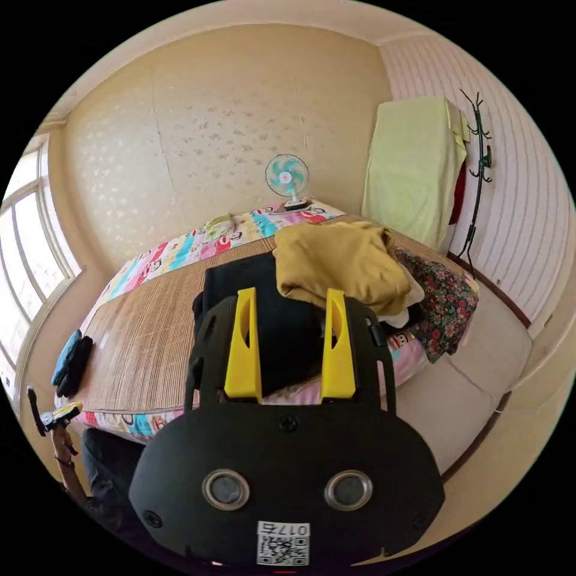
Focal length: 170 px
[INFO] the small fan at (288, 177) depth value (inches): 46.0
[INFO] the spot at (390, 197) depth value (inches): 55.0
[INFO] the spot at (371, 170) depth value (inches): 58.2
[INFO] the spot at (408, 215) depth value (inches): 50.1
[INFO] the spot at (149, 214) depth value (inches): 45.1
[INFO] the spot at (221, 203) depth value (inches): 53.2
